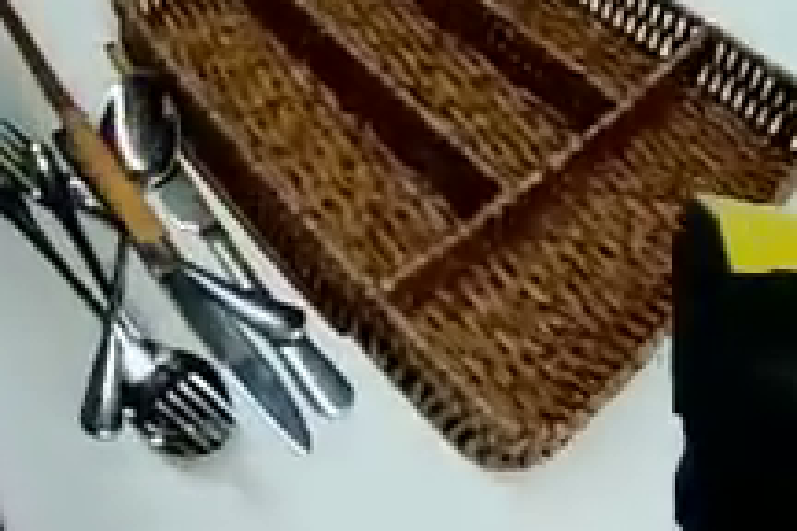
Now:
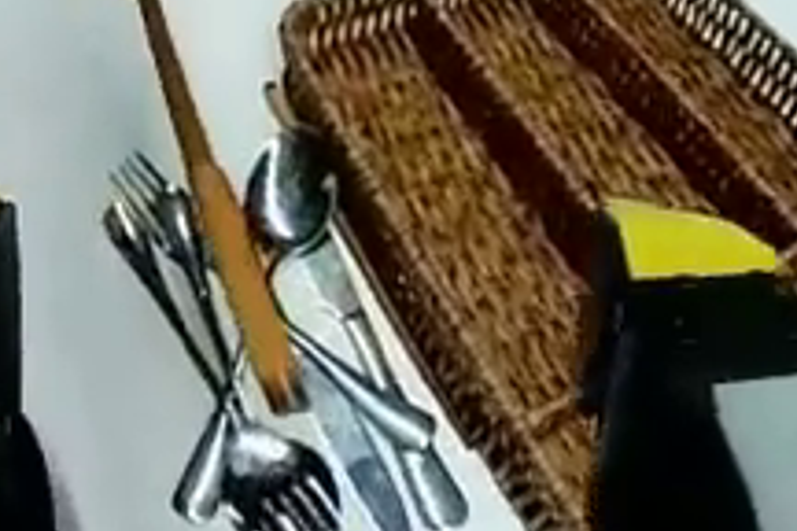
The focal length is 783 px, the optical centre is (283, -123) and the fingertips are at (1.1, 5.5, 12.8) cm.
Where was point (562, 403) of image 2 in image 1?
[410, 271]
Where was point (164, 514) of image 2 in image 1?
[73, 434]
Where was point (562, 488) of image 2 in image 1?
[435, 354]
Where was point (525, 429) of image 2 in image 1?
[388, 307]
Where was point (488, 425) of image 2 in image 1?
[350, 308]
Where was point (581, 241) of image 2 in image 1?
[410, 140]
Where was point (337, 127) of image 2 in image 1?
[172, 68]
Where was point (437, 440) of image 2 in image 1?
[308, 330]
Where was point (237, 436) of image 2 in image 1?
[125, 352]
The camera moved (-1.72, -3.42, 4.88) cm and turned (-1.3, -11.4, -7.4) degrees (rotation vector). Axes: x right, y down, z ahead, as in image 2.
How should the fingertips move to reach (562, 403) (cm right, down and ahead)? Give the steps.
Match in image 1: (410, 271)
Lens distortion: too large to triangulate
Depth: about 23.3 cm
Right of the camera: about 10.6 cm
Down from the camera: about 20.0 cm
Offset = (right, down, depth) - fingertips = (10.6, 20.0, 23.3) - (1.1, 5.5, 12.8) = (9.5, 14.5, 10.5) cm
Between the fingers? no
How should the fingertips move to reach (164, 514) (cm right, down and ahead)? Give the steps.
Match in image 1: (73, 434)
Lens distortion: too large to triangulate
Depth: about 22.8 cm
Right of the camera: about -4.7 cm
Down from the camera: about 25.1 cm
Offset = (right, down, depth) - fingertips = (-4.7, 25.1, 22.8) - (1.1, 5.5, 12.8) = (-5.8, 19.6, 10.0) cm
Between the fingers? no
